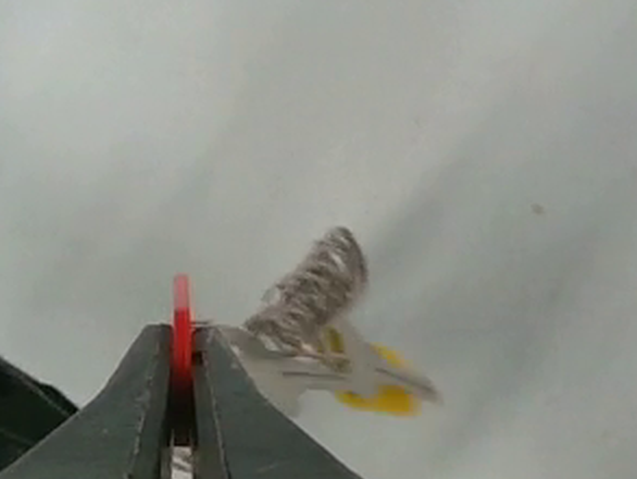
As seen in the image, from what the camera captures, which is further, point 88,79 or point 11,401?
point 88,79

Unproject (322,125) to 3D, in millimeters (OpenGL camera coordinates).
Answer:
(1, 57, -432)

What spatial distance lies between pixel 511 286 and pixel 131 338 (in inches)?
7.60

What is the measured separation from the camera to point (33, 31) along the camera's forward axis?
1.774 ft

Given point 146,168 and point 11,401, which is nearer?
point 11,401

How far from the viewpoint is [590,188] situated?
0.370 m

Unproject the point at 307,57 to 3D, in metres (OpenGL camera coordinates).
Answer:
(-0.007, 0.094, -0.447)

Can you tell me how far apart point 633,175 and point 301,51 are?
176 mm

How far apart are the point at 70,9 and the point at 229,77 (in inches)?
5.66

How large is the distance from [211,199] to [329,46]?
0.099 m

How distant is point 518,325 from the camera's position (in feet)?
1.195

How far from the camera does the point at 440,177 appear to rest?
0.398 metres

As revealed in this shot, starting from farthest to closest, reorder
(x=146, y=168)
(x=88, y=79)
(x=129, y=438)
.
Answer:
(x=88, y=79) → (x=146, y=168) → (x=129, y=438)

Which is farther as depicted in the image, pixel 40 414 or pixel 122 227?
pixel 122 227

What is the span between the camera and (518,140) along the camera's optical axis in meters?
0.389

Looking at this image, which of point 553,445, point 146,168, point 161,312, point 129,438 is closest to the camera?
point 129,438

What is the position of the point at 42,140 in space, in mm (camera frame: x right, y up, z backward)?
(-171, 62, -510)

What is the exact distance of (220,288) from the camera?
16.80 inches

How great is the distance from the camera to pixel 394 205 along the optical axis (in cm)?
40.3

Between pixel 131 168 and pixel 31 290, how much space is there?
0.093m

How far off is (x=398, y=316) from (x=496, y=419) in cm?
6.0

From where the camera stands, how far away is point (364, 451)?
373mm

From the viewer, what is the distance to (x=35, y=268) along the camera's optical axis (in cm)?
48.0
